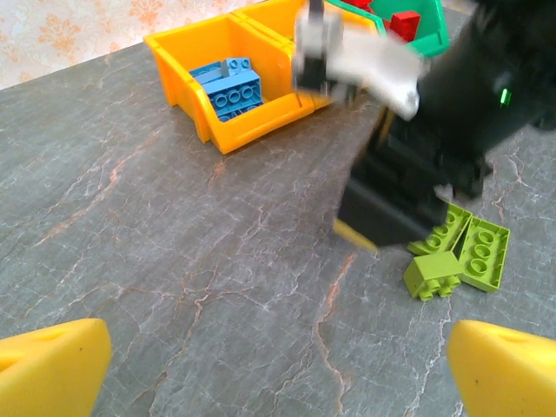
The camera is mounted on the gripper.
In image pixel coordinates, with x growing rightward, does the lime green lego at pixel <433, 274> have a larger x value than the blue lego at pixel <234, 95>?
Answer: yes
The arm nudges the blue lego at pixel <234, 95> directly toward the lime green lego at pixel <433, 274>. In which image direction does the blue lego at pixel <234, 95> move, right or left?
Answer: right
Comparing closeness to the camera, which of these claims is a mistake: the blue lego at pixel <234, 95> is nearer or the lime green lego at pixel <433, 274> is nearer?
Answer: the blue lego is nearer
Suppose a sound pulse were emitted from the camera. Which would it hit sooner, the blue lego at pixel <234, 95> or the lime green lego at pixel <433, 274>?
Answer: the lime green lego
